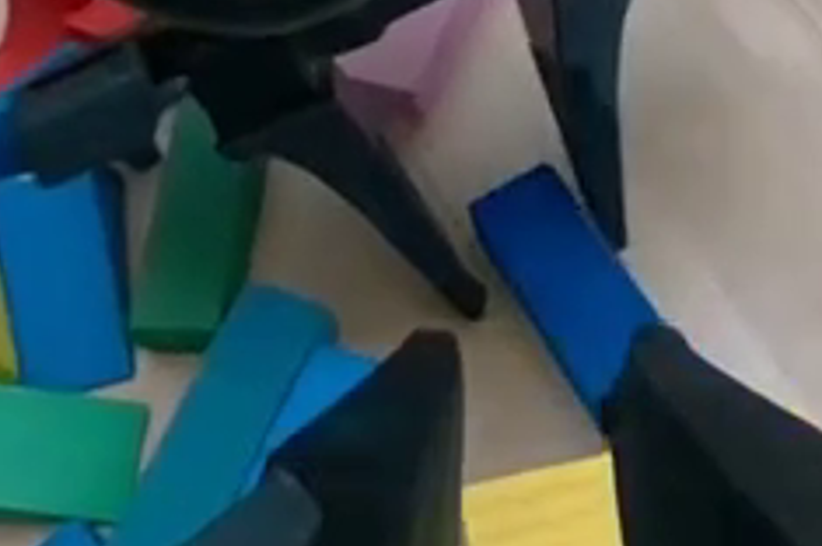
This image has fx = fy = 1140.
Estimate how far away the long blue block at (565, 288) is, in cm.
27.1
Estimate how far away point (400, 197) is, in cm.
26.5
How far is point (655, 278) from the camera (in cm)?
28.0
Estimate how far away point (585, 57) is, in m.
0.26
